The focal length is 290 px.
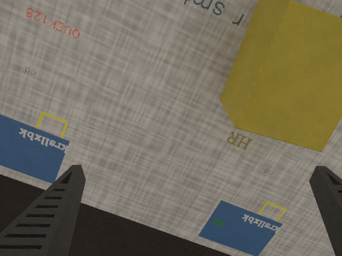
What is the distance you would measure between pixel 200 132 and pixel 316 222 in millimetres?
150

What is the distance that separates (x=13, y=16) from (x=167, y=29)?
107 millimetres

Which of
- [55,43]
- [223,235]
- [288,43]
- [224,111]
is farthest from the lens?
[223,235]

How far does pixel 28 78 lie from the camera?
0.727 ft

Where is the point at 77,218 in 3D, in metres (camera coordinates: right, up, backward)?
(-0.220, -0.214, -0.692)

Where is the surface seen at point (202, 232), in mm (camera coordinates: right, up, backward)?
(30, -101, -284)

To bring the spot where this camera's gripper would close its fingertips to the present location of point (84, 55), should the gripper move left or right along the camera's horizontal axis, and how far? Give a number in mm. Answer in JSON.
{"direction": "left", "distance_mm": 75}

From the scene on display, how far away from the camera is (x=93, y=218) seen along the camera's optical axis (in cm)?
71.4

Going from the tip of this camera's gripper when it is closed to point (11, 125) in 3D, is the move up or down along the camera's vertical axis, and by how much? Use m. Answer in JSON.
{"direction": "up", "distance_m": 0.022}

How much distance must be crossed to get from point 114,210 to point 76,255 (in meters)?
0.408

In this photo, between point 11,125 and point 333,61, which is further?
point 11,125

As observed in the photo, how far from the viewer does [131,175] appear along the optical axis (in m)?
0.257

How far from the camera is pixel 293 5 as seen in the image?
0.496 ft

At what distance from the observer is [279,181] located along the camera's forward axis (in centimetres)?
26.2

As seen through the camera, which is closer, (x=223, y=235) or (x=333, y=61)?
(x=333, y=61)

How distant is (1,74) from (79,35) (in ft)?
0.220

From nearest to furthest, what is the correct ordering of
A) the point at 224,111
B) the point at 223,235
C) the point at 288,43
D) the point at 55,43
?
the point at 288,43, the point at 55,43, the point at 224,111, the point at 223,235

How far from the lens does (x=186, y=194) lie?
0.872ft

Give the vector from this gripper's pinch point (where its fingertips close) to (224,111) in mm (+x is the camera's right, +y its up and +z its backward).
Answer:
(32, 32, -109)

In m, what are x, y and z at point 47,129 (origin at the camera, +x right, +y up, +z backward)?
(-0.100, -0.001, -0.238)

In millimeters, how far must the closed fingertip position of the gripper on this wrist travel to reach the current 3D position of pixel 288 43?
90

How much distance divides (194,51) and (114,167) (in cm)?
11.8

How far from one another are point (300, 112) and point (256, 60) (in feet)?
0.133

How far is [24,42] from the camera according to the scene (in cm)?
21.1

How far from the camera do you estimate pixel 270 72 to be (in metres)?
0.165

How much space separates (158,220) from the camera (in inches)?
10.90
